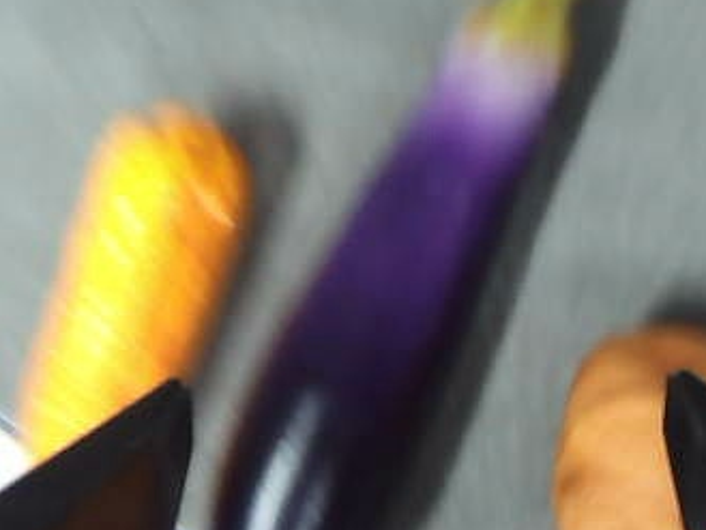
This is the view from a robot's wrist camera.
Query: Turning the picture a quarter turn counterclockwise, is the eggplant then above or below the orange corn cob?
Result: Above.
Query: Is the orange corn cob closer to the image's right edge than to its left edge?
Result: No.
